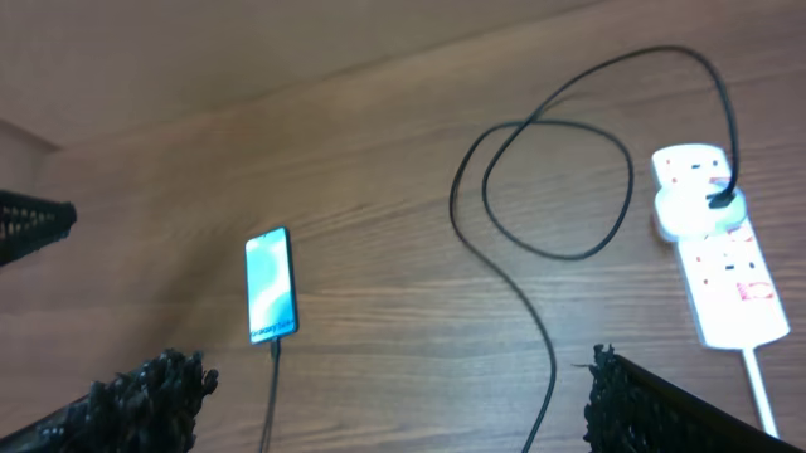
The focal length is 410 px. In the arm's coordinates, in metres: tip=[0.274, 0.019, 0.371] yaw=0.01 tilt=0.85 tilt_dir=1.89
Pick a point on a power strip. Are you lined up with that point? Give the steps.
Power strip: at (739, 316)
Spot straight below the gripper: (521, 380)
Offset right in the image ≈ 0.198 m
Offset up in the image ≈ 0.054 m
Image right, in the arm's axes = (cos(yaw), sin(yaw)) = (cos(0.01), sin(0.01)) = (1.000, 0.010)
Image up, in the arm's axes = (-sin(yaw), cos(yaw)) = (-0.010, 1.000)
Move = offset right × image right + offset up × image up = 0.198 × (1.000, 0.010) + 0.054 × (-0.010, 1.000) = (0.197, 0.056) m
Goal = tip + move = (0.274, 0.019) + (0.197, 0.056) = (0.471, 0.075) m
Length of the move = √(0.197² + 0.056²) = 0.205 m
Lined up (within 0.02 m)? 0.205 ≥ 0.02, so no
